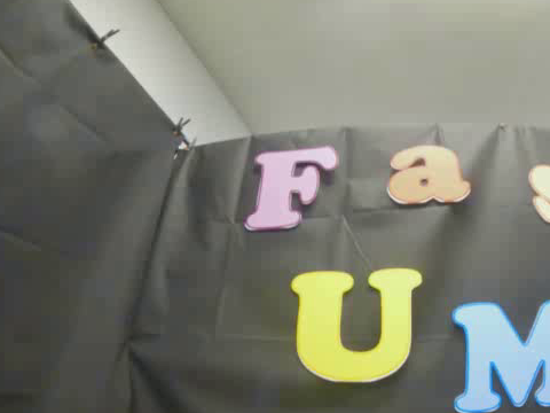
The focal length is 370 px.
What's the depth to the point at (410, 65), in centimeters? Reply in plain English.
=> Relative to the camera, the point at (410, 65) sits at a depth of 231.8 centimeters.
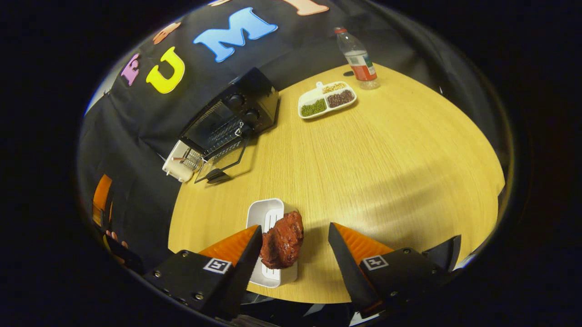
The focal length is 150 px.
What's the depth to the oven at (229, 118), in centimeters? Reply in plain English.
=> Relative to the camera, the oven at (229, 118) sits at a depth of 49.2 centimeters.
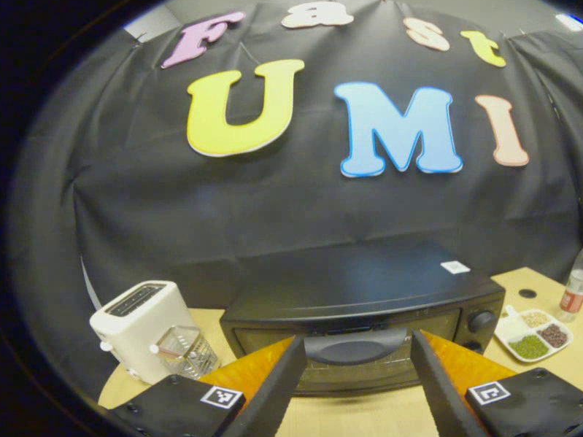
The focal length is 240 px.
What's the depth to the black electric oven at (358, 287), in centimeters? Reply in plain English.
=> Relative to the camera, the black electric oven at (358, 287) sits at a depth of 28.5 centimeters.
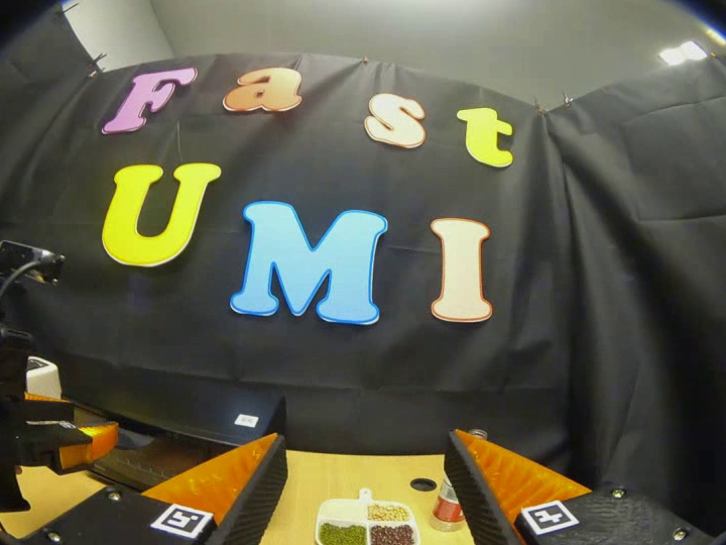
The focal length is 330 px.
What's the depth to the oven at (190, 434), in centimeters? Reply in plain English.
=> Relative to the camera, the oven at (190, 434) sits at a depth of 30.8 centimeters.
